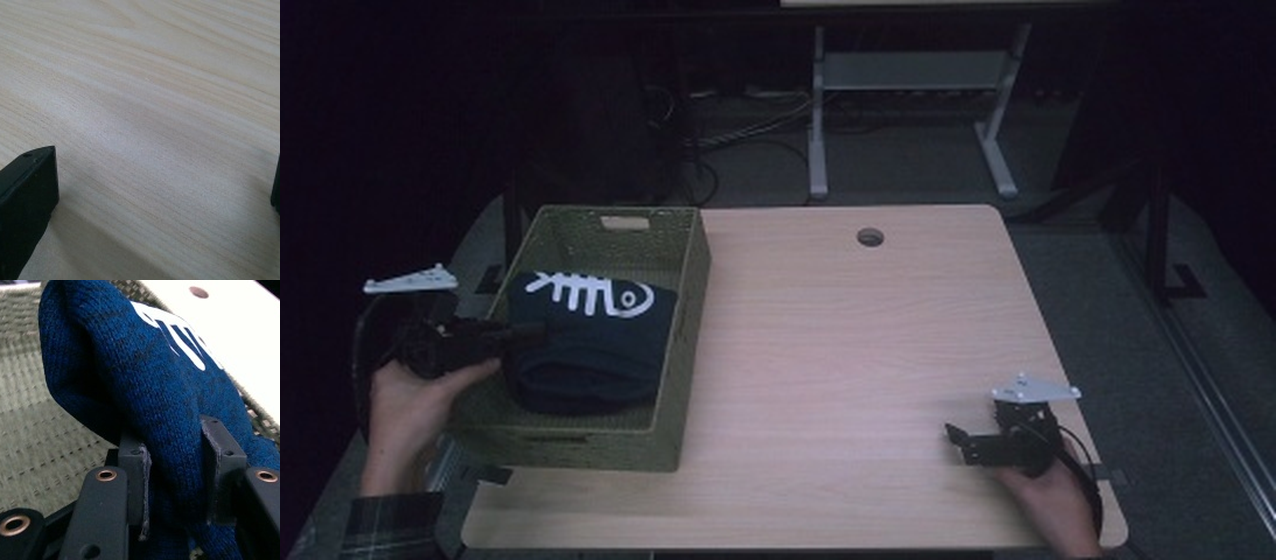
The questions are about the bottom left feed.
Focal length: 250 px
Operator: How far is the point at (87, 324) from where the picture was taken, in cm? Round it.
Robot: Approx. 8 centimeters.
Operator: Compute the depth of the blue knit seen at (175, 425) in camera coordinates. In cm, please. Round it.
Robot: Approx. 8 centimeters.
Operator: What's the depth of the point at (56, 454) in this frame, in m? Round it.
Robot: Approx. 0.27 meters.
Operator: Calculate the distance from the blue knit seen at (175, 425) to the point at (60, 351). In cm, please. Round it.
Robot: Approx. 5 centimeters.
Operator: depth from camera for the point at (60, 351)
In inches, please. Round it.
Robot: Approx. 4 inches.
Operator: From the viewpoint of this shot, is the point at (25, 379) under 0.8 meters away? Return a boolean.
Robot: True
